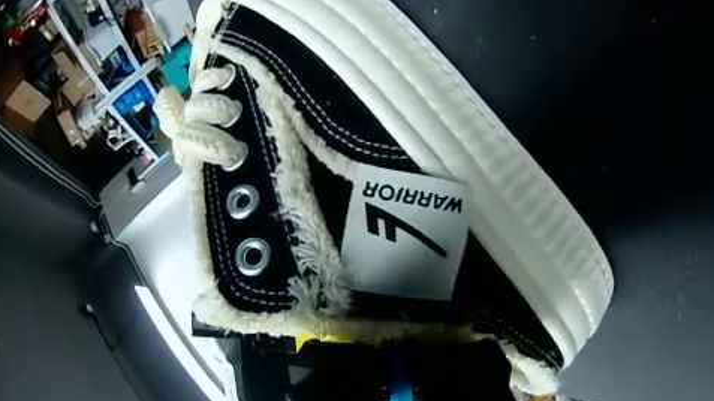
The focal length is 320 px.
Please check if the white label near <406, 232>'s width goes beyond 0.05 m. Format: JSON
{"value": false}

